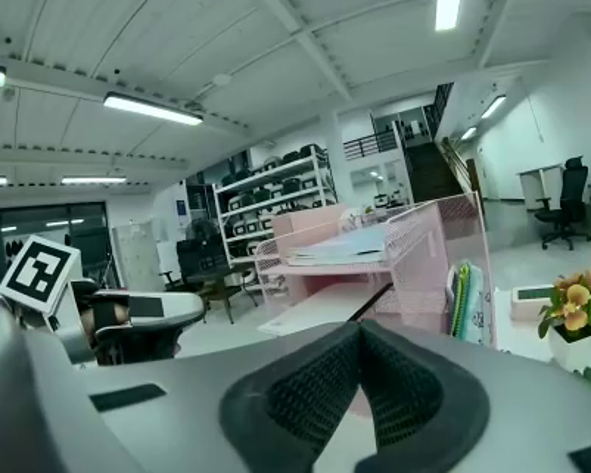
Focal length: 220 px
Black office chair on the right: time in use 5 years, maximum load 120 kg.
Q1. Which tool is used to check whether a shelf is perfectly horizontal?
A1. A spirit level

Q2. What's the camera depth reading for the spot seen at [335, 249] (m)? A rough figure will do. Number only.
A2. 0.3

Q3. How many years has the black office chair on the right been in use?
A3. The black office chair on the right has been in use for 5 years.

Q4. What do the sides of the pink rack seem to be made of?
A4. They seem to be made of metal mesh.

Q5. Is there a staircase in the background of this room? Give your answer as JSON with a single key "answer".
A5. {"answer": "yes"}

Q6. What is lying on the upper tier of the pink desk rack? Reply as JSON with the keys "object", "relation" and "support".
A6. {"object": "stack of papers", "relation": "on", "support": "upper tier of the pink desk rack"}

